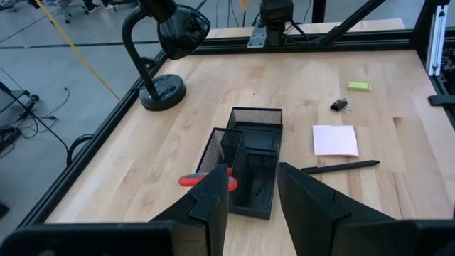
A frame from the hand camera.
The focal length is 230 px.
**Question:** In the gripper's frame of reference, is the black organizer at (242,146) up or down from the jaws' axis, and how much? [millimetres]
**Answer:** Move the gripper 99 mm down.

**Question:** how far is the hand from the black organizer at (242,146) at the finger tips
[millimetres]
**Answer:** 272 mm from the fingertips.

